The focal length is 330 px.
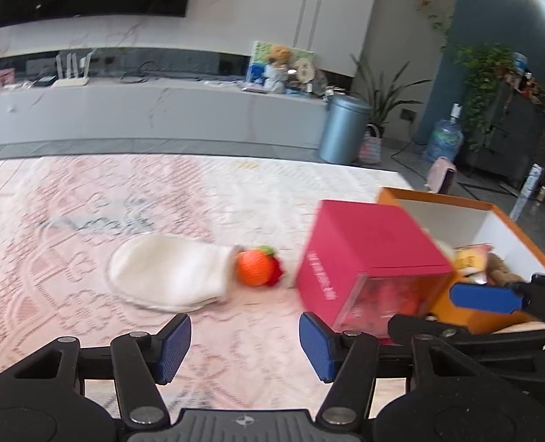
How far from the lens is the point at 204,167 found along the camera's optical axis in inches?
23.38

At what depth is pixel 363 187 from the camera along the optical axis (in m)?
0.68

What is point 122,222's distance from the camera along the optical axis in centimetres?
41.5

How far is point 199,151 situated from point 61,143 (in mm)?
753

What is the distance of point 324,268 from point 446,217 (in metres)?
0.29

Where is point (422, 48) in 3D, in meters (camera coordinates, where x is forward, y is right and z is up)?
(2.033, 1.147, 1.305)

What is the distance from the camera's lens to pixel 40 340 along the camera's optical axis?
0.790ft

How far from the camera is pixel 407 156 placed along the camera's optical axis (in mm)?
2418

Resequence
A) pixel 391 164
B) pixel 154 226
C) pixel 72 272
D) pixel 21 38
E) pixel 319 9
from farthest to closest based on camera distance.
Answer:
pixel 391 164
pixel 319 9
pixel 21 38
pixel 154 226
pixel 72 272

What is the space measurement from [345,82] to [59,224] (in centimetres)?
206.5

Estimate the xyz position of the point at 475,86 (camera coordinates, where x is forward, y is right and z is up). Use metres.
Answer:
(2.188, 1.709, 1.140)

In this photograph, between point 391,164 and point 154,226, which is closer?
point 154,226

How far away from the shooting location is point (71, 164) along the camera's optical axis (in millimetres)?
516

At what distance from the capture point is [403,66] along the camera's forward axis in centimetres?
204.0

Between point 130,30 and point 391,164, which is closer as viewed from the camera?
point 130,30

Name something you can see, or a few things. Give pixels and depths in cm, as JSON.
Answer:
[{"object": "open orange box", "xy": [498, 211], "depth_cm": 49.3}, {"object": "orange plush fruit", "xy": [258, 266], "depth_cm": 35.9}, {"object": "grey bin", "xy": [344, 135], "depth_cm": 176.8}, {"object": "red box", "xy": [366, 251], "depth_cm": 27.9}, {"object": "white fabric pouch", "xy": [168, 273], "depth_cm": 35.4}]

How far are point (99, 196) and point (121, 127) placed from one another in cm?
129.8

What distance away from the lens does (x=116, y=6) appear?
128.6 cm
